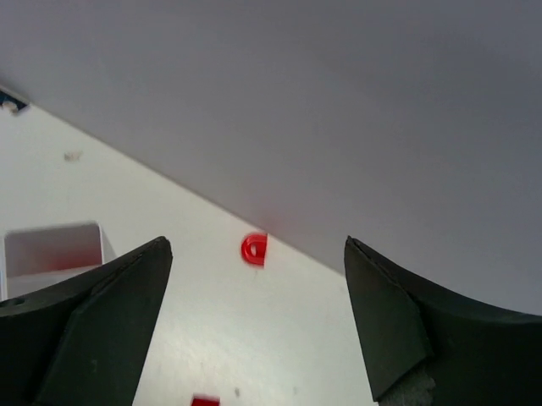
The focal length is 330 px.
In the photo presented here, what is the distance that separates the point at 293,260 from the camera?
51.5 centimetres

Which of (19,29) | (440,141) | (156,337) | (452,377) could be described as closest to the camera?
(452,377)

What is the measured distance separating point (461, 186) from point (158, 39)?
343 mm

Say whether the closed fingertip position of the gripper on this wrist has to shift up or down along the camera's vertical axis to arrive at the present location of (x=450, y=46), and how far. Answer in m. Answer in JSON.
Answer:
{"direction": "up", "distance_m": 0.128}

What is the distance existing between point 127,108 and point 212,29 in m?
0.23

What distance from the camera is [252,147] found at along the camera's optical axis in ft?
1.35

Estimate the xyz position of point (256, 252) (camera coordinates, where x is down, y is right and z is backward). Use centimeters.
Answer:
(6.8, -2.3, -51.0)

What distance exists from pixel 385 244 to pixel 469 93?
0.733ft

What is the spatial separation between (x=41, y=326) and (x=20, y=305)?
1.2cm

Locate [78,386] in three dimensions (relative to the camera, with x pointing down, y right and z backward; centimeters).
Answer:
(4.3, -4.6, -7.9)

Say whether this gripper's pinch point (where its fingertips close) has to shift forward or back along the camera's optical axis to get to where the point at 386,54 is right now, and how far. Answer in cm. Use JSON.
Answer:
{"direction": "forward", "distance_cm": 10.3}

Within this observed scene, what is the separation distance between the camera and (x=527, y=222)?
0.977 feet

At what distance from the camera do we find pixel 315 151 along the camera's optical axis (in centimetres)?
36.5

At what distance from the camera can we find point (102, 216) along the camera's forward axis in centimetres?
51.3

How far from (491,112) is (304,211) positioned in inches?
10.03

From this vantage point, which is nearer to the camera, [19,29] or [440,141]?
[440,141]

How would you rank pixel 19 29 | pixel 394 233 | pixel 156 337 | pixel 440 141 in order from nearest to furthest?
pixel 440 141 → pixel 394 233 → pixel 156 337 → pixel 19 29

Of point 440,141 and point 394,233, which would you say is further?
point 394,233

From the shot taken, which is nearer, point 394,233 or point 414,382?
point 414,382

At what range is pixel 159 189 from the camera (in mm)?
553

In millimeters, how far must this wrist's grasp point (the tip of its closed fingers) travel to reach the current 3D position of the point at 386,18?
195

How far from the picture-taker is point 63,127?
23.51 inches

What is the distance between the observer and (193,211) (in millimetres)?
539

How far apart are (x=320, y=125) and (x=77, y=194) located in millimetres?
413

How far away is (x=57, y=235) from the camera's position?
1.215 feet

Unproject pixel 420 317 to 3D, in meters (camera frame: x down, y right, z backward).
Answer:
(0.026, 0.035, -0.078)

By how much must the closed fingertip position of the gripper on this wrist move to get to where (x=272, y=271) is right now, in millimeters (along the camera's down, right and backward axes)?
(80, 8, -351)
